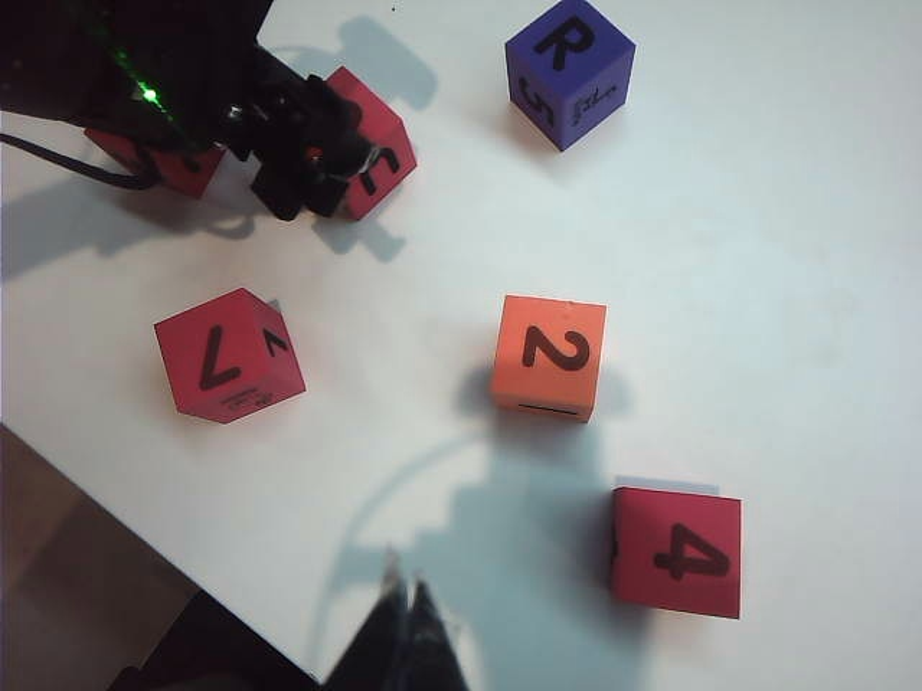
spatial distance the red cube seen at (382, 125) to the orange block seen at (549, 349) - 15.4 centimetres
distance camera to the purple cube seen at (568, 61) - 35.3 centimetres
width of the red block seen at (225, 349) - 6.7 centimetres
